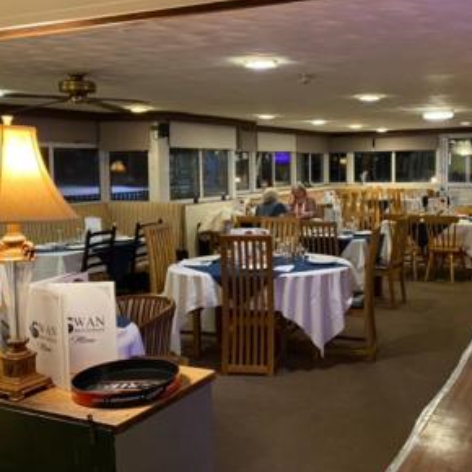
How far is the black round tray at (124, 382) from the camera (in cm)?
167.8
